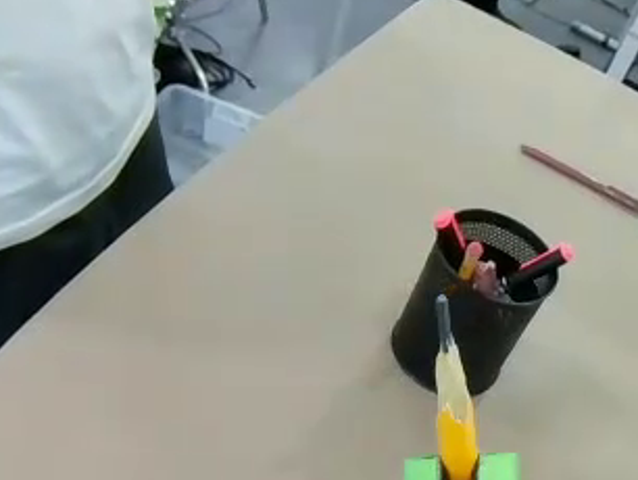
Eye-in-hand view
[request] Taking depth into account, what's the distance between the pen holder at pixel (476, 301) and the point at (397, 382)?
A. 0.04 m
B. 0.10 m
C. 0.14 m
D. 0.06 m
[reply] B. 0.10 m
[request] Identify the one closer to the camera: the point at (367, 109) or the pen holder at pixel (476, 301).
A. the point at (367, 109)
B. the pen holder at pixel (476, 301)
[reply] B. the pen holder at pixel (476, 301)
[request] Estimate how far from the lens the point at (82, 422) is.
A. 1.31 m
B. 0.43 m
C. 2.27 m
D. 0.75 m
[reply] B. 0.43 m
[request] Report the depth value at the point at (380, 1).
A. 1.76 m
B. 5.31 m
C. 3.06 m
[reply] C. 3.06 m
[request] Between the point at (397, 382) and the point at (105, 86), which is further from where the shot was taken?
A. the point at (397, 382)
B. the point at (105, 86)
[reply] B. the point at (105, 86)
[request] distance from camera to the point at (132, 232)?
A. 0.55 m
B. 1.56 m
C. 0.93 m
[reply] A. 0.55 m
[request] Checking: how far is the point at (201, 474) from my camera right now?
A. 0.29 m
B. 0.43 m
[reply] B. 0.43 m
